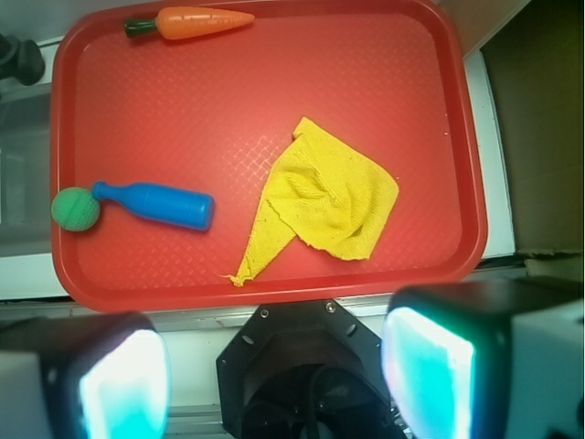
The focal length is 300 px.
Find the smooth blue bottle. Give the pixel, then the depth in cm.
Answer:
(157, 204), 25.3 cm

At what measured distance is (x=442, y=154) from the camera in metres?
0.292

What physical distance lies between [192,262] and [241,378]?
0.373 ft

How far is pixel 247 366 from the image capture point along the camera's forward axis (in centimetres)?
26.4

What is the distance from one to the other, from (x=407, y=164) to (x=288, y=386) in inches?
8.84

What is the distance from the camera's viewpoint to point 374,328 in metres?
0.282

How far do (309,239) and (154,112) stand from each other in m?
0.193

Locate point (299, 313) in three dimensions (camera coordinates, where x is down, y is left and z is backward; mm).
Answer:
(80, -19, -270)

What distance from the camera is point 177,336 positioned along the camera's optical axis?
0.279 m

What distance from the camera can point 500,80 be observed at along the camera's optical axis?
28.5 centimetres

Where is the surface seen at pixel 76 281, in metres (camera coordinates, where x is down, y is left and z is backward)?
(0.053, 0.187, -0.270)

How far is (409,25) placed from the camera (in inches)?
11.78

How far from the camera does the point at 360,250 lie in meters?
0.252

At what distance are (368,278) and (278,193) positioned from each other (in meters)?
0.115

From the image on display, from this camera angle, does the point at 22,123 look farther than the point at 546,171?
Yes

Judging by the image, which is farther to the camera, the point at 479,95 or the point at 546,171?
the point at 479,95

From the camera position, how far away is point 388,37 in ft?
0.977
